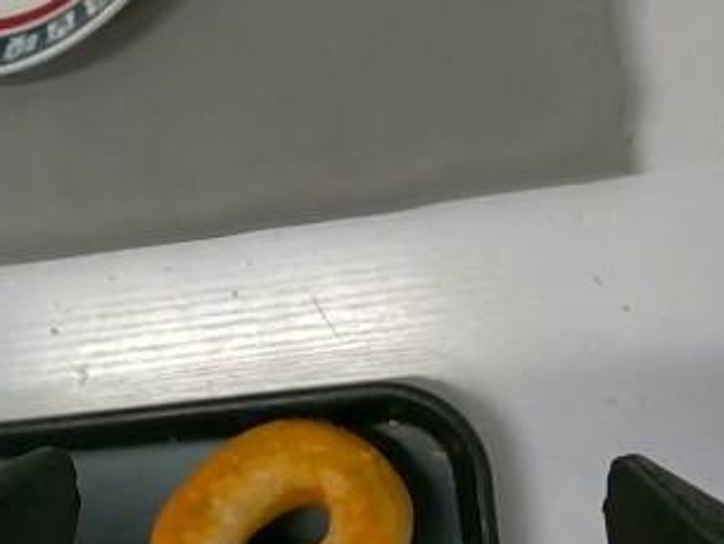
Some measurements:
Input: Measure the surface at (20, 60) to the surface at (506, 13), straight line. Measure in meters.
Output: My estimate is 0.180 m.
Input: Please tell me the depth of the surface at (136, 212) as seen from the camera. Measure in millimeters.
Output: 363 mm or so.
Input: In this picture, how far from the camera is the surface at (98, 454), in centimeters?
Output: Close to 37.2 cm.
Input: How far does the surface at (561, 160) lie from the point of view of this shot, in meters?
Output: That's 0.329 m.
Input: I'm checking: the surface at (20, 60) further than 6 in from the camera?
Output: Yes.
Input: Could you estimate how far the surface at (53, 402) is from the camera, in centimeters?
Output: That's 37.9 cm.
